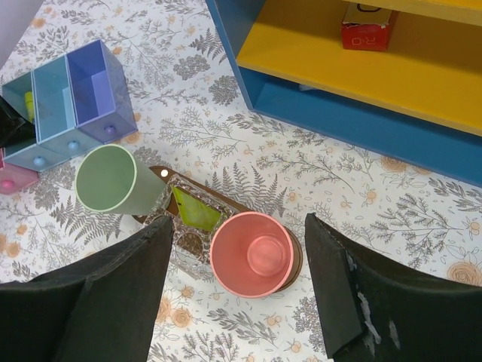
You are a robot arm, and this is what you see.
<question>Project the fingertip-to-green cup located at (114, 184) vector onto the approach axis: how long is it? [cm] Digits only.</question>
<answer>19.9</answer>
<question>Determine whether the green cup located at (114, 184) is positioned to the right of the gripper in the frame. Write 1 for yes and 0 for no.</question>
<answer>0</answer>
